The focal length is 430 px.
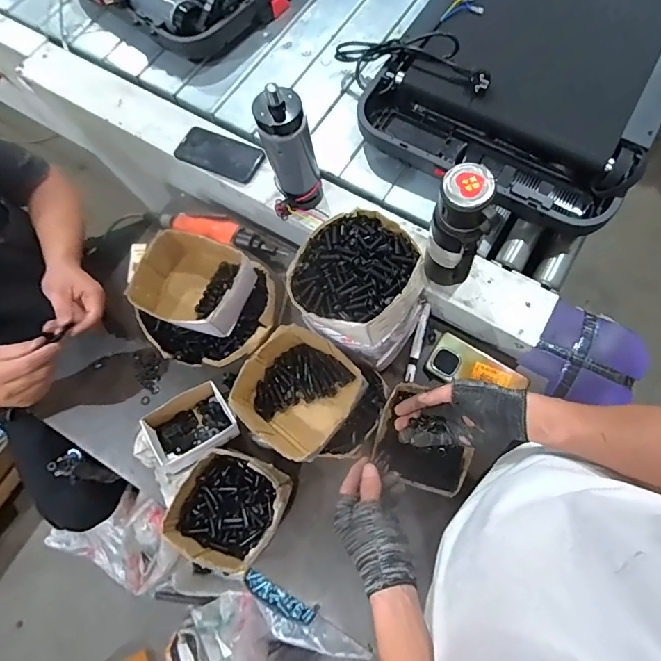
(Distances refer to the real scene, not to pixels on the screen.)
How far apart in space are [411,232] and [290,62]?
0.461 m

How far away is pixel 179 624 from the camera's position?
124.6cm

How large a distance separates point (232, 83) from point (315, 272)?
57.7cm

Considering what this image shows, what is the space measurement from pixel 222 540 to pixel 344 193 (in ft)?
1.977

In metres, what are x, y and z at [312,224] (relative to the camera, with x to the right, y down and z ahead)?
(-0.028, -0.196, 0.768)

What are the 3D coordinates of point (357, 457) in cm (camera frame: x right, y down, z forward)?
(4.7, 19.3, 67.9)

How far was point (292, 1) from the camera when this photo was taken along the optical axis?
884 millimetres

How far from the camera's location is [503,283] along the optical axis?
682 millimetres

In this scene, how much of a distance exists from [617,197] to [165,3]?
0.924 meters

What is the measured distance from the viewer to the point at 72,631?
1371 mm

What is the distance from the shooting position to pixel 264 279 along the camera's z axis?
0.733 meters

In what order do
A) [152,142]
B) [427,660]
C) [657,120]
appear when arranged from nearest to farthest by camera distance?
[427,660] < [657,120] < [152,142]

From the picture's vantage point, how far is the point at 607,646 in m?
0.244

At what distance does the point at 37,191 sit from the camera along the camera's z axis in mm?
878

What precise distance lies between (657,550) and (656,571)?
0.052 ft

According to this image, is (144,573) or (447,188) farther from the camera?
(144,573)

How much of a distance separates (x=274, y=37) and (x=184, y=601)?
141.1 cm

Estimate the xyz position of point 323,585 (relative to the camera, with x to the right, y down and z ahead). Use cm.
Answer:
(-0.4, 37.9, 67.5)

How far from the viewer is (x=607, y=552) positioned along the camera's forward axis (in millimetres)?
292

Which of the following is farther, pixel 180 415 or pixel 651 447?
pixel 180 415

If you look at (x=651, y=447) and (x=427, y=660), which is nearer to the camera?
(x=651, y=447)

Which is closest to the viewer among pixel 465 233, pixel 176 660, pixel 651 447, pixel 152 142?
pixel 651 447

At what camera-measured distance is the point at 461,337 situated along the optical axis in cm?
72.6
